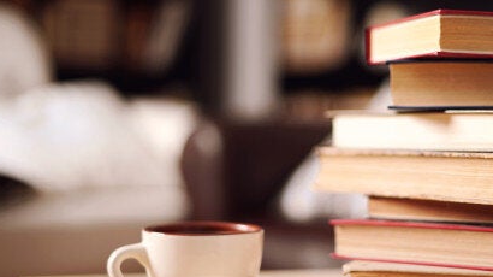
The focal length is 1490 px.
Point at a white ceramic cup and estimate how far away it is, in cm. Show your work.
Pixel: (192, 265)
Edge pixels: (108, 273), (260, 260)
Span in the image = sqrt((260 - 108)^2 + (273 - 260)^2) = 153 px
True span: about 9.8 cm
Distance from the camera = focal length * true span / span in the image = 1490 * 9.8 / 153 = 95.4 cm
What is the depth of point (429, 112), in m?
0.986
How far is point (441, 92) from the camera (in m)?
0.987
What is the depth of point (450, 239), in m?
0.979
